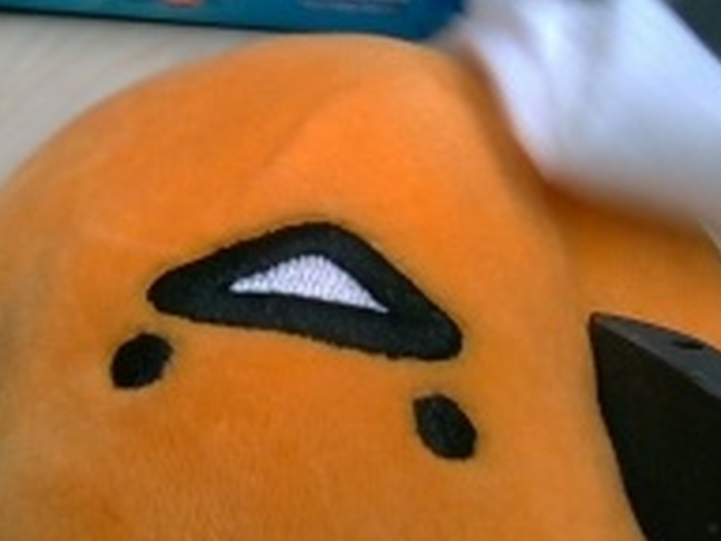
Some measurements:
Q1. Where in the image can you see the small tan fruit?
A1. not visible

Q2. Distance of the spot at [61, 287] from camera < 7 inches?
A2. yep

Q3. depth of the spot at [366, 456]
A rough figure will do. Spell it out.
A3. three inches

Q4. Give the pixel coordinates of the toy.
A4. [309, 422]

